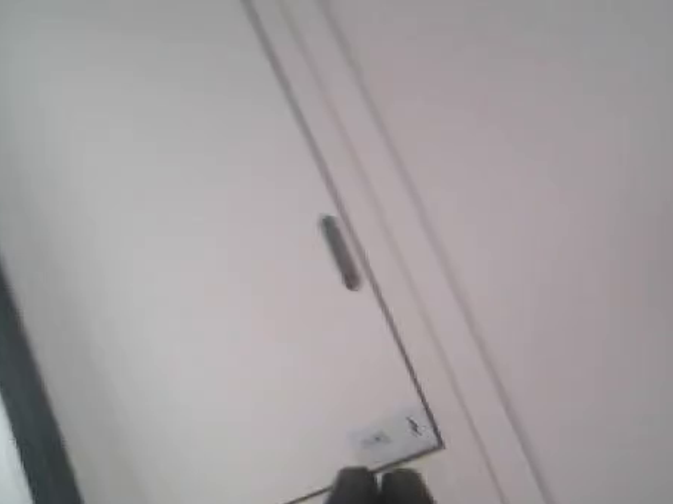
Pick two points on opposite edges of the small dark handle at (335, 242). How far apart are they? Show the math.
Real size: about 15.4 cm
Opposite edges: (324, 214), (356, 290)
Size in the image = sqrt((356 - 324)^2 + (290 - 214)^2) = 82 px
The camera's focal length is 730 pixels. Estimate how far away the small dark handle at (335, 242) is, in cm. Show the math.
Depth = focal length * real size / size in the image = 730 * 15.4 / 82 = 137.1 cm
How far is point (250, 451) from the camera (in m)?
1.33
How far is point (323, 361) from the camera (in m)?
1.31
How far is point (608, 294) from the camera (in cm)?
119.7
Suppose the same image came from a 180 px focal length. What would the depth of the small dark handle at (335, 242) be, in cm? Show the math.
Depth = focal length * real size / size in the image = 180 * 15.4 / 82 = 33.8 cm
